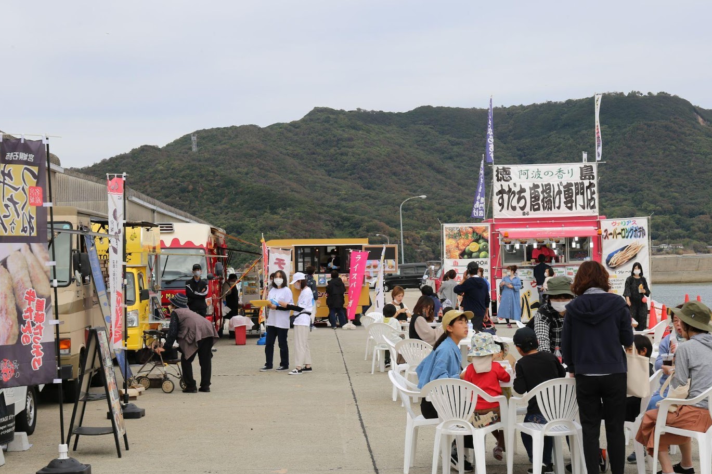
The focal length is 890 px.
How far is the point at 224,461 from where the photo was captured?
812 centimetres

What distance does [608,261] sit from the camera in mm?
22813

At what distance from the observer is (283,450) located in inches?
339

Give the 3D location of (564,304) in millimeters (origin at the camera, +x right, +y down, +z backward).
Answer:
(1769, 571, -7519)

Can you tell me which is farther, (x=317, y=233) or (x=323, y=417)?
(x=317, y=233)

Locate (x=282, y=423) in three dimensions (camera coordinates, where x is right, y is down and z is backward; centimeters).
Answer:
(-84, 213, -1012)

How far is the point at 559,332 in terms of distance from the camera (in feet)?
25.2

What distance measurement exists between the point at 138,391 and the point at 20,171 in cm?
554

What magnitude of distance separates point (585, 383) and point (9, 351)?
4777mm

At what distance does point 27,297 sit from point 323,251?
19005mm

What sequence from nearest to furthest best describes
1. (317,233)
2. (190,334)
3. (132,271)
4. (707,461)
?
(707,461), (190,334), (132,271), (317,233)

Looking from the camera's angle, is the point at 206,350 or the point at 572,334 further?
the point at 206,350

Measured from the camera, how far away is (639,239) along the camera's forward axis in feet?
73.8

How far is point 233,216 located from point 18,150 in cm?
6061

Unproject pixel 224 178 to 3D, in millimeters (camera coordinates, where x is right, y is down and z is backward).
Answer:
(-10891, -4840, -74017)

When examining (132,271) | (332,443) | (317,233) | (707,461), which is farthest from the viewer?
(317,233)

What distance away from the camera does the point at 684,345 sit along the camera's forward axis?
7005 millimetres

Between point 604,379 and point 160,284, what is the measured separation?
14.9 m

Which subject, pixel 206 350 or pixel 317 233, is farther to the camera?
pixel 317 233

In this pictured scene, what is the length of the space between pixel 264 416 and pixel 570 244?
47.2 ft

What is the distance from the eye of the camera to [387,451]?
850cm

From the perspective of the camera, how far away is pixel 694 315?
6.94 m

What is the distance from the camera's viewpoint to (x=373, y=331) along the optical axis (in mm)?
14507
